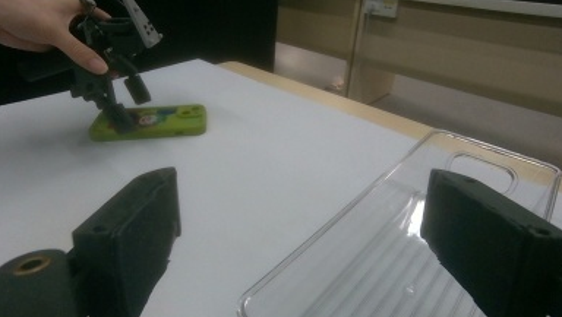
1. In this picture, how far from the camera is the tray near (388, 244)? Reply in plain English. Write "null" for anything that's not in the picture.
That's 0.28 m.
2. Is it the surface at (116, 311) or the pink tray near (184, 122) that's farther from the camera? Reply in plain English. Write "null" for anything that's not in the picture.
null
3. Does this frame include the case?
yes
